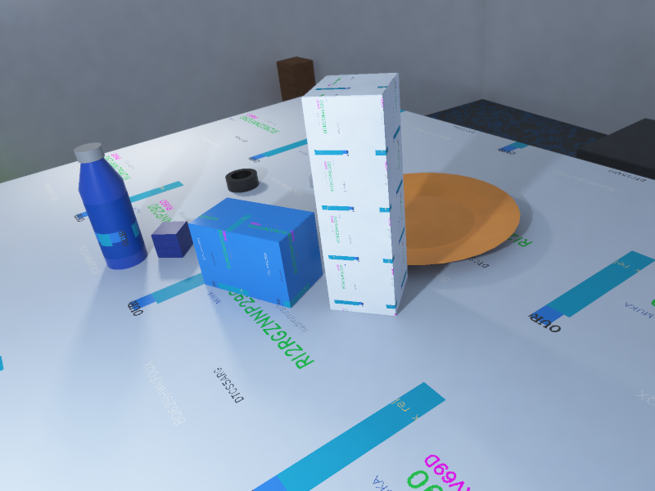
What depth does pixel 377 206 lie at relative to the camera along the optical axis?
18.34 inches

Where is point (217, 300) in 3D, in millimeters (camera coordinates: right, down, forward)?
(-119, 60, 581)

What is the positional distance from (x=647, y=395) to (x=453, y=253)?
23.2cm

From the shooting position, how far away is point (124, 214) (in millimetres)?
637

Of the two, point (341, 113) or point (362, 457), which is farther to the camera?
point (341, 113)

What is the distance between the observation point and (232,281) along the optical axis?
0.582 meters

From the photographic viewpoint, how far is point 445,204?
0.705m

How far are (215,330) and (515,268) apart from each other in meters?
0.319

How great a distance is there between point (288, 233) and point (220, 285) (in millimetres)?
120

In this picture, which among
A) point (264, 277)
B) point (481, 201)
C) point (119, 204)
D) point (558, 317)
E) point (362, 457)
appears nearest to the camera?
point (362, 457)

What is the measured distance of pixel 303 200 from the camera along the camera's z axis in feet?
2.538

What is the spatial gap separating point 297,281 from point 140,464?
0.226 m

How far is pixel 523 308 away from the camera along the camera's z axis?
51.2cm

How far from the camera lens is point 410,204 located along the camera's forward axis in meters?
0.716

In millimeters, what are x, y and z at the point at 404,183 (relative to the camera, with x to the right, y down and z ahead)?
(109, -87, 755)

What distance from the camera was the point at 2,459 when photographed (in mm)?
426

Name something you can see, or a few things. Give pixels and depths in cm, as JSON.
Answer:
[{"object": "box", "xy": [359, 189], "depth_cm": 46.2}, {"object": "bottle", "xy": [109, 209], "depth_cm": 62.2}]

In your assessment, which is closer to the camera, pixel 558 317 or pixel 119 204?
pixel 558 317
